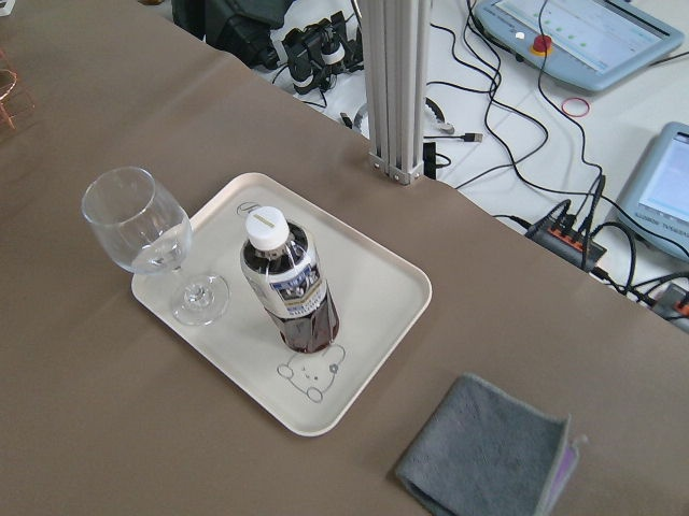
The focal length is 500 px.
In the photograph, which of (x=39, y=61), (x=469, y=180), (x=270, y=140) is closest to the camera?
(x=270, y=140)

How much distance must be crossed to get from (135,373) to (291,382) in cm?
17.4

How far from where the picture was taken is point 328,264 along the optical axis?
0.58 m

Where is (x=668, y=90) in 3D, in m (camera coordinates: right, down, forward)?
(0.513, -0.264, 0.790)

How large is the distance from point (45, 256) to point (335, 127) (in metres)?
0.42

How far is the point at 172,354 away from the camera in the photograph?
1.800 ft

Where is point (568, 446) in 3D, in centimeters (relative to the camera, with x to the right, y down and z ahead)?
(20.4, 17.4, 45.3)

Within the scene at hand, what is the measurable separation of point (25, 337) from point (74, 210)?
182 millimetres

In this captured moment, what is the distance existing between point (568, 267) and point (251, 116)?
1.555 ft

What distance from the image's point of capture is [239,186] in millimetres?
656

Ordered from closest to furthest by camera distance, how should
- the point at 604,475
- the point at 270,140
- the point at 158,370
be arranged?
1. the point at 604,475
2. the point at 158,370
3. the point at 270,140

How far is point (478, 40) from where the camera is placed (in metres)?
0.91

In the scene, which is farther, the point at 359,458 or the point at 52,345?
the point at 52,345

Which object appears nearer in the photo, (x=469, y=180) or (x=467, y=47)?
(x=469, y=180)

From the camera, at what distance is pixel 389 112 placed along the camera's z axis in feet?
1.80

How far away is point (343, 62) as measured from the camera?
84.5 centimetres

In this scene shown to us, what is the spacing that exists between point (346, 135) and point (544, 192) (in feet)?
0.99

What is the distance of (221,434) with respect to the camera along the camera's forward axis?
1.638 feet

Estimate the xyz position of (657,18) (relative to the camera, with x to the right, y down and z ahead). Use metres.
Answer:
(0.523, -0.400, 0.831)

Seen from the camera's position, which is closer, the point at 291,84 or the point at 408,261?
the point at 408,261

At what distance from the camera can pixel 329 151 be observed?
0.67 meters

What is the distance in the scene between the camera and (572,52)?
82.1cm

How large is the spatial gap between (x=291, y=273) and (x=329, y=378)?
175mm
